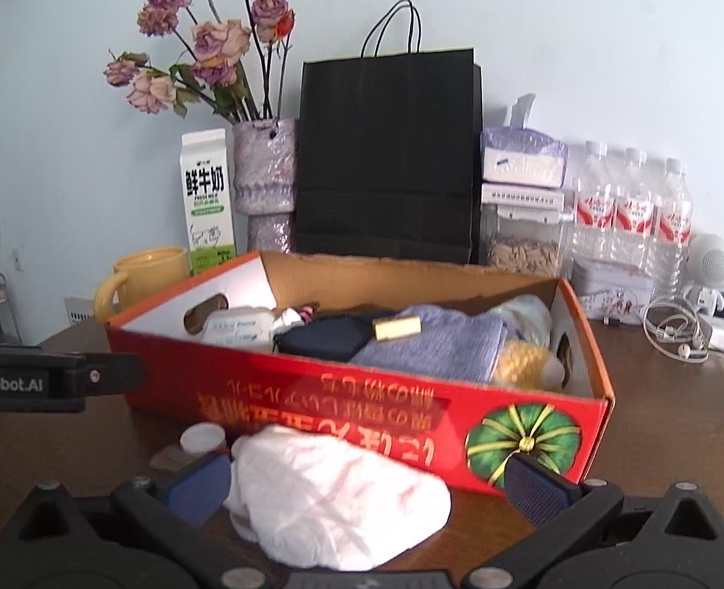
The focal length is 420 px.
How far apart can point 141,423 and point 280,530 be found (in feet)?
0.549

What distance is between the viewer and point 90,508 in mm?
68

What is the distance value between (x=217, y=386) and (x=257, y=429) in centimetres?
3.6

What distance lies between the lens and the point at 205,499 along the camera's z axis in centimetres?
10.1

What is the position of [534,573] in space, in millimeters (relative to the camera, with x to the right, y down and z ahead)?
(27, 42, 51)

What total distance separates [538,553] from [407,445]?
6.24 inches

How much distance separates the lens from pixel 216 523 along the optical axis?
186mm

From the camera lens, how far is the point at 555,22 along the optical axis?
481 mm

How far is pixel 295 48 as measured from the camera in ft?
2.081

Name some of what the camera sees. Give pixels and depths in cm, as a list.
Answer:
- white crumpled cloth [337, 500]: 18.2 cm
- white cap [203, 438]: 24.2 cm
- seed jar [524, 245]: 49.4 cm
- red cardboard box [363, 401]: 20.9 cm

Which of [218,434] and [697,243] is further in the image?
[697,243]

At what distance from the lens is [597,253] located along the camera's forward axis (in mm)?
520

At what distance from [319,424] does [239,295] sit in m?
0.235

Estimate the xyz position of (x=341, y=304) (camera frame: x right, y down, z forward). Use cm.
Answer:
(-2.2, 1.0, 45.1)

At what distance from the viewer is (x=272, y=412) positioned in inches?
9.14

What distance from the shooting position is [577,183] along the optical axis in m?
0.527

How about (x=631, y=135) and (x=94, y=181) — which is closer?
(x=631, y=135)

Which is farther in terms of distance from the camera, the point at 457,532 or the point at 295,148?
the point at 295,148
